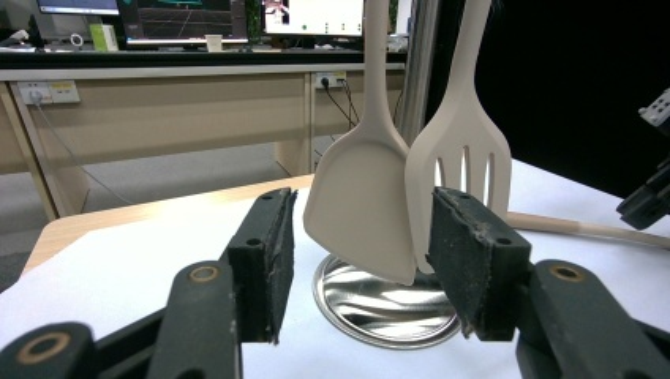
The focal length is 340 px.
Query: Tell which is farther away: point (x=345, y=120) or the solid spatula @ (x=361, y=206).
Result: Point (x=345, y=120).
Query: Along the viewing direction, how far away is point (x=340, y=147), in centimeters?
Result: 22.3 cm.
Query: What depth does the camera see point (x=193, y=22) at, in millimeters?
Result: 1842 mm.
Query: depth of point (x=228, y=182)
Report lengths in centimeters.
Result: 223.8 cm.
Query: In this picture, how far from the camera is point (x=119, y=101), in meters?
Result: 1.499 m.
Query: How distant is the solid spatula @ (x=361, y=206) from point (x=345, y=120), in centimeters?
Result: 181.6 cm.
